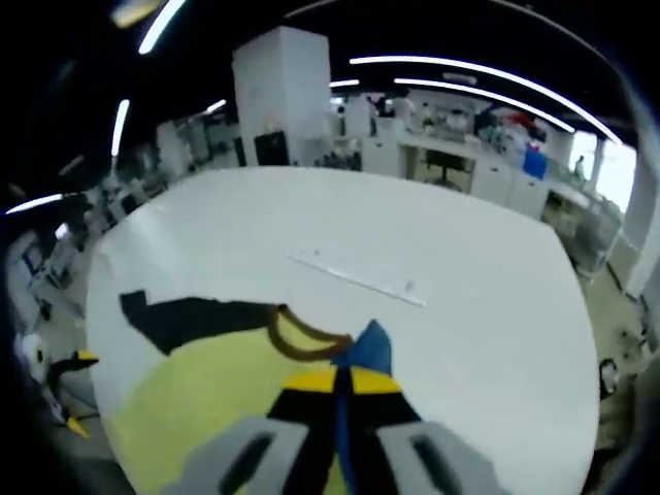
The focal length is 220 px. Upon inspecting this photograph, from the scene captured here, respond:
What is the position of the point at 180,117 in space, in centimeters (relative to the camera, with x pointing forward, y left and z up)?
(339.8, 399.5, 381.0)

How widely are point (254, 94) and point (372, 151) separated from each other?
5.983 feet

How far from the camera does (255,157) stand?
2668mm

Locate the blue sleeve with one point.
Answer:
(366, 345)

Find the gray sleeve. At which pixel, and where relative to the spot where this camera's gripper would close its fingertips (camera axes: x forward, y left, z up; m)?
(196,315), offset (0.207, 0.275, -0.035)

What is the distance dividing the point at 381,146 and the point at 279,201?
1.713 m

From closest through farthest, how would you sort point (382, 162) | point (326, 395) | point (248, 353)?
point (326, 395) < point (248, 353) < point (382, 162)

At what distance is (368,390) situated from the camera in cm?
8.4

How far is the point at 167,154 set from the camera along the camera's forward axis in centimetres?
364.4

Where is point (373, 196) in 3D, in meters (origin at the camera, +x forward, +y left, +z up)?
(0.692, -0.119, 0.234)

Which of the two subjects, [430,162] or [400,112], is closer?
[430,162]

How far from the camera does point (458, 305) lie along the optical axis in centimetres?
33.0

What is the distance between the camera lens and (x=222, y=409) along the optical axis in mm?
210

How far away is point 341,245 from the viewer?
480mm

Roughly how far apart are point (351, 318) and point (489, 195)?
6.911 feet

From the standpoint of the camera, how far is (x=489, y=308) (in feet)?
1.035

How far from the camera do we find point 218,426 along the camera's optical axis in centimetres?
19.1

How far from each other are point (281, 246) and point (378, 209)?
11.96 inches

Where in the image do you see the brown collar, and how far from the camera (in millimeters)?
(304, 335), 302 millimeters

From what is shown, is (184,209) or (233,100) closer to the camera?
(184,209)
